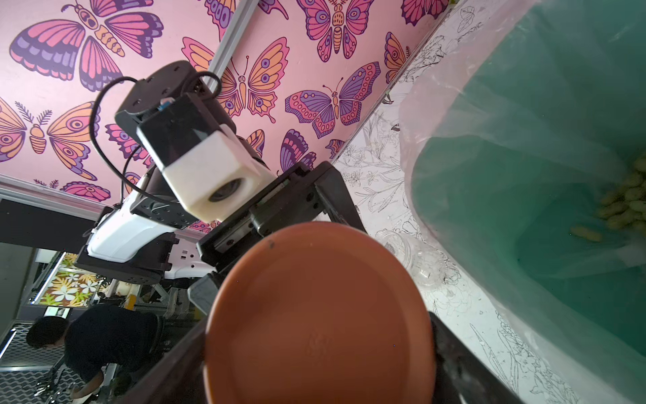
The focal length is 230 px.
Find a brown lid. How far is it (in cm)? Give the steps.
Pixel: (319, 326)
Opposite edges: (210, 312), (427, 312)
Size in pixels = 427 - 210 = 217 px
Real size ≈ 7.1 cm
Distance = focal length · real size / size in pixels = 230 · 7.1 / 217 = 7.5 cm
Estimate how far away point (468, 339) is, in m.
0.334
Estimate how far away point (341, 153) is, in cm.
71.0
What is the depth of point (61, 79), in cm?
47.7
